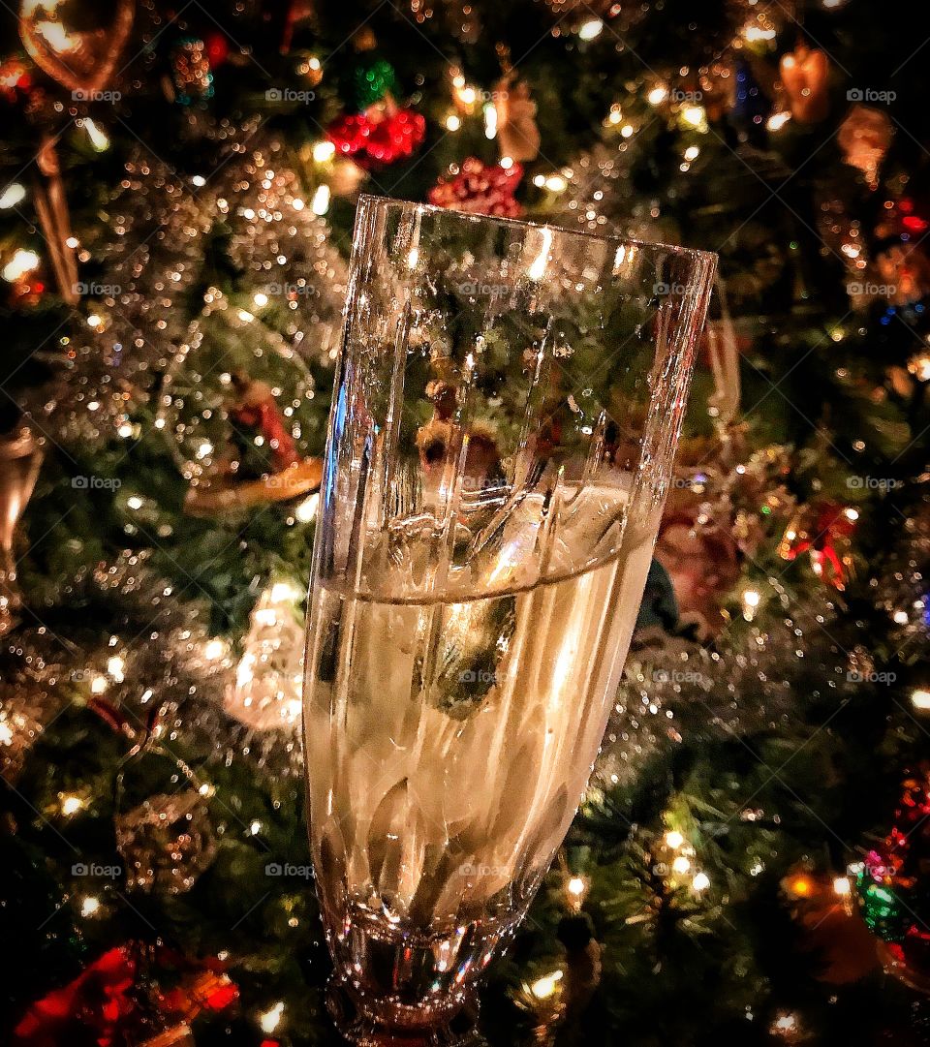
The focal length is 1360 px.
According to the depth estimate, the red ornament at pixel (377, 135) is 44 centimetres from the camera.
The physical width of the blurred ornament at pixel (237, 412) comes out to 7 centimetres.
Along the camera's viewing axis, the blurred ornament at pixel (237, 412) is 46 centimetres out.
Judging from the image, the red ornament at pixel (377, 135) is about 3 centimetres long.
